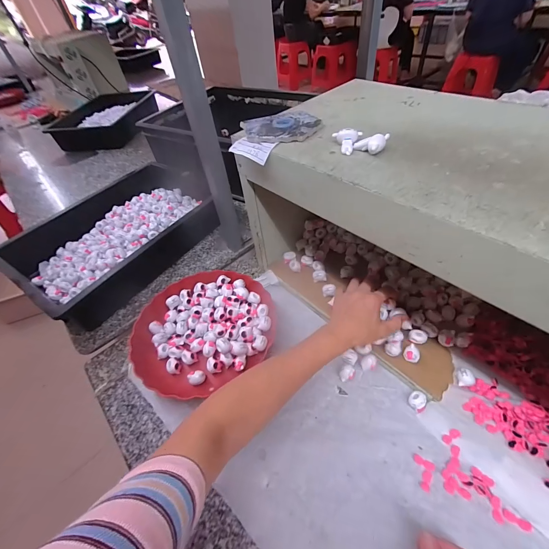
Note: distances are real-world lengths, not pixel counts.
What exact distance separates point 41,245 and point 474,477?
92.3 cm

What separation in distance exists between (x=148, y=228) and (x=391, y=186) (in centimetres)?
55.8

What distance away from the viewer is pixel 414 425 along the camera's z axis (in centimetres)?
38.8

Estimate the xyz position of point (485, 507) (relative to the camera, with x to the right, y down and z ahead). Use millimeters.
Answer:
(246, 271, 327)

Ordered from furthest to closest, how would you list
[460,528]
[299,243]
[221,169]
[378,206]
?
[299,243]
[221,169]
[460,528]
[378,206]

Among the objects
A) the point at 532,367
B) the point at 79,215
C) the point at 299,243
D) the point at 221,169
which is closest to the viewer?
the point at 532,367

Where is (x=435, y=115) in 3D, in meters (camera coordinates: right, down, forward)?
(0.219, -0.216, 0.383)

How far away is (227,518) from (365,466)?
183mm

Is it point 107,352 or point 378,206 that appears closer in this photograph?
point 378,206

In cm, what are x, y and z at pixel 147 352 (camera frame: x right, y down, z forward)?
(-21.5, 13.2, 47.5)

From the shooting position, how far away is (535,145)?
294 mm

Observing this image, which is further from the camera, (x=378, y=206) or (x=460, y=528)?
(x=460, y=528)

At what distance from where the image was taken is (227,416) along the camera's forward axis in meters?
0.306

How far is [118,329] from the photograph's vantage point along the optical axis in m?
0.556

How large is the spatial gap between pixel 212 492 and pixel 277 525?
90mm

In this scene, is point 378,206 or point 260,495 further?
point 260,495

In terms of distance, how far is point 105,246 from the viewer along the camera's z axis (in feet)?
2.084

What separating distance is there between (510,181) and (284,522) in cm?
43.9

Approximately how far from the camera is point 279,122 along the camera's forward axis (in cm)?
39.1

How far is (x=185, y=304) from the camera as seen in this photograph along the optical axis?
21.15 inches

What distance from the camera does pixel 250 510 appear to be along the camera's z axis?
0.347 m

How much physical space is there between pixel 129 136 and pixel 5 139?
744 millimetres

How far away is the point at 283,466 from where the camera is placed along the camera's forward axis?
1.216 ft
